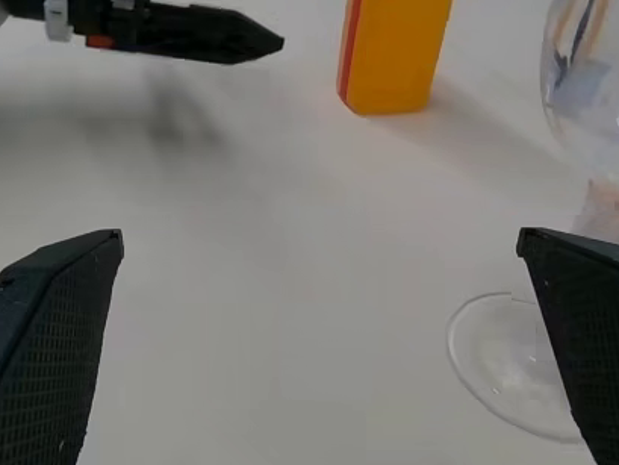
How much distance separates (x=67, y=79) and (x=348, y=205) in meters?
0.21

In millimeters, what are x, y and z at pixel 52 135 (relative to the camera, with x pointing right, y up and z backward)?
(-145, 54, -322)

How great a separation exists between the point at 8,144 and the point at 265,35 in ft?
0.51

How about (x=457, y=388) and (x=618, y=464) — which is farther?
(x=457, y=388)

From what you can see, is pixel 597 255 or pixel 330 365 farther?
pixel 330 365

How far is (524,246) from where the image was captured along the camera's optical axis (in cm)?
10.8

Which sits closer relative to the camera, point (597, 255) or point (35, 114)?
point (597, 255)

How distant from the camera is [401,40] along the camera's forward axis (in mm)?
356

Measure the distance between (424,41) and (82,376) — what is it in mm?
330

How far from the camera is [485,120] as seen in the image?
0.40m

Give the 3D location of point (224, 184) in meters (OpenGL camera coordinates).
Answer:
(-0.044, 0.025, -0.305)

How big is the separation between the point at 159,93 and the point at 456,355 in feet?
0.82

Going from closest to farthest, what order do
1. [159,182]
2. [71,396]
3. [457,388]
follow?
1. [71,396]
2. [457,388]
3. [159,182]

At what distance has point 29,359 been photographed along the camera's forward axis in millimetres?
66

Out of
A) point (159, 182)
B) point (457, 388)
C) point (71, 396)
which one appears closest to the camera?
point (71, 396)

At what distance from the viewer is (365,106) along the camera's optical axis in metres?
0.38

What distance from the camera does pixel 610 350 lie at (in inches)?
3.25

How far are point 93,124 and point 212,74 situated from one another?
0.10m

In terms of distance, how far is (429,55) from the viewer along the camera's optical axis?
370 mm

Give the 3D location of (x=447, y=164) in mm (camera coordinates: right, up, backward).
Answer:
(78, 39, -347)

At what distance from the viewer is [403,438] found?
20.4cm

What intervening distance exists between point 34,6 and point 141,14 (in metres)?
0.06

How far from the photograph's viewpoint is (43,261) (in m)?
0.08
